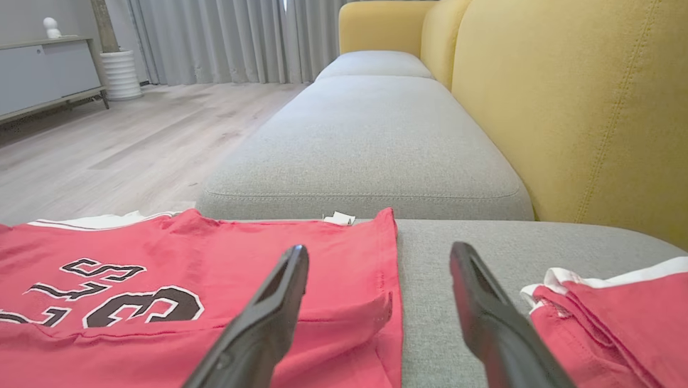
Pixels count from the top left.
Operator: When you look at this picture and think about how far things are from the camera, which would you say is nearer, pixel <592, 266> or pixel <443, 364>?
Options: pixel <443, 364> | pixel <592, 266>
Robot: pixel <443, 364>
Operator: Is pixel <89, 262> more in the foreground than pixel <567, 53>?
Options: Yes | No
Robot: Yes
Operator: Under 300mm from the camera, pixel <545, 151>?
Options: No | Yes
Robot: No
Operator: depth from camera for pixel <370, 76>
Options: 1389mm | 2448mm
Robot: 1389mm
